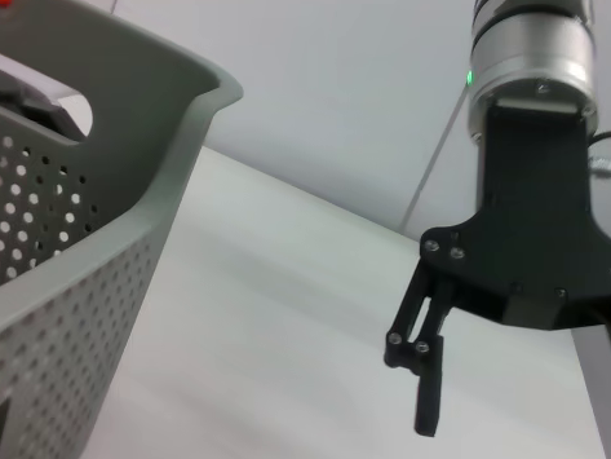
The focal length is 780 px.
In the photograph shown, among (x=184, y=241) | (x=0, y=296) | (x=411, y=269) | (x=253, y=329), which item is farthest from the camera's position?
(x=411, y=269)

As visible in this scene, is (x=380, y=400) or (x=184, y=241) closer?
(x=380, y=400)

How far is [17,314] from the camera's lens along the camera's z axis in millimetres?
185

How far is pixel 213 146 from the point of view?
0.850m

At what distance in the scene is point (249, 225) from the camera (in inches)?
27.51

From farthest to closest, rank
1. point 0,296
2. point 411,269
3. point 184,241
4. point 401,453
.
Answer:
point 411,269 > point 184,241 > point 401,453 > point 0,296

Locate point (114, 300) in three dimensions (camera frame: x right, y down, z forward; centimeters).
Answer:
(-6.8, 2.5, 28.4)

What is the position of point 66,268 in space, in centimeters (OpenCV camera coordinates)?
(-6.3, 1.0, 21.0)

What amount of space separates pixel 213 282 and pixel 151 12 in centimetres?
37.0

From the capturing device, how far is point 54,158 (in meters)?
0.366

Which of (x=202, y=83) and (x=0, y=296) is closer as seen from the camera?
(x=0, y=296)

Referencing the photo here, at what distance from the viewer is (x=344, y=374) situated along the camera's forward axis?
529 mm

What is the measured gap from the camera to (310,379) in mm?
506

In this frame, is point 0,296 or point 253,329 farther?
point 253,329

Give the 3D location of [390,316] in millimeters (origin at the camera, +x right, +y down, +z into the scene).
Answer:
(70, 71, 639)

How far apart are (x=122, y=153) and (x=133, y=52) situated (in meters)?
0.044

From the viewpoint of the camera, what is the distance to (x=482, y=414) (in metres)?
0.550

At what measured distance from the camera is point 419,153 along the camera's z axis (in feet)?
2.612

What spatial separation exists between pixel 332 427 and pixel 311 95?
42.2 cm

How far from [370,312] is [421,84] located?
0.261 m

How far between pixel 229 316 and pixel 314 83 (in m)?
0.339

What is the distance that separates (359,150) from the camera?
0.811 metres

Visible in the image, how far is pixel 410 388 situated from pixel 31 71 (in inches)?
18.79
